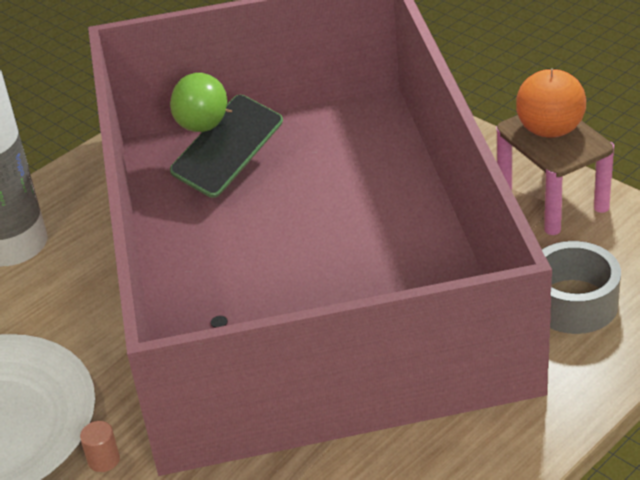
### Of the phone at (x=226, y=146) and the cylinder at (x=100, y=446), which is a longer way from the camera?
The phone.

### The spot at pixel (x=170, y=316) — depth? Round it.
148 centimetres.

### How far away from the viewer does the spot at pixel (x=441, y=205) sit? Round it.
159 centimetres.

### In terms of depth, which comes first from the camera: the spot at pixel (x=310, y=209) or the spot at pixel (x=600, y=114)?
The spot at pixel (x=310, y=209).

